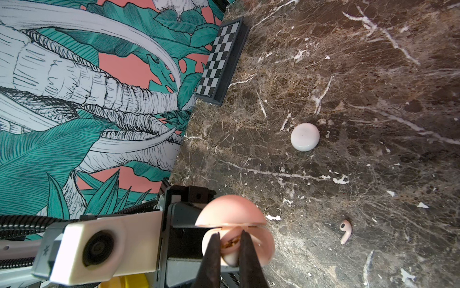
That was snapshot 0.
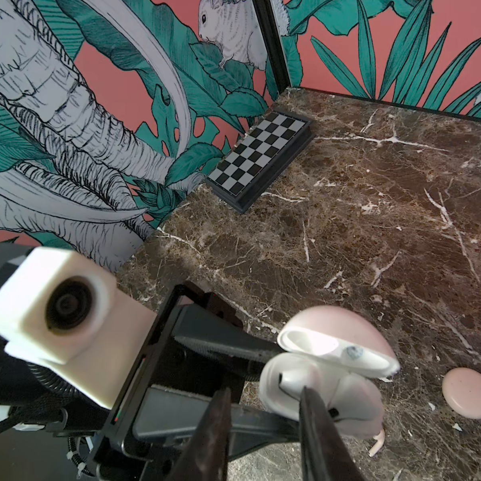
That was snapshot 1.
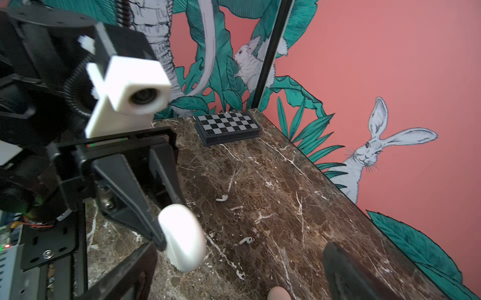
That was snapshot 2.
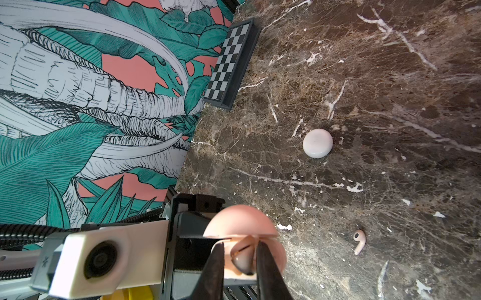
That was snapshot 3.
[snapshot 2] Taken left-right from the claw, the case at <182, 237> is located 3.9 centimetres left.
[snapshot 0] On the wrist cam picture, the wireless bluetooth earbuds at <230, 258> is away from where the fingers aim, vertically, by 1.0 centimetres down.
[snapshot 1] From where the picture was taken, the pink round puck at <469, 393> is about 30.3 centimetres away.
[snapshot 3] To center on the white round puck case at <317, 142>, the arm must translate right.
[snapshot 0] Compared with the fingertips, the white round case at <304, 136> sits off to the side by 14.2 centimetres right.
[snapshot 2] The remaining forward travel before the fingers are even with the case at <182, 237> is 2.3 centimetres.
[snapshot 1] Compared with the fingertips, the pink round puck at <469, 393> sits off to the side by 23.6 centimetres right.
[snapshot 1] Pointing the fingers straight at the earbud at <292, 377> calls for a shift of 1.3 centimetres right and 0.1 centimetres up.
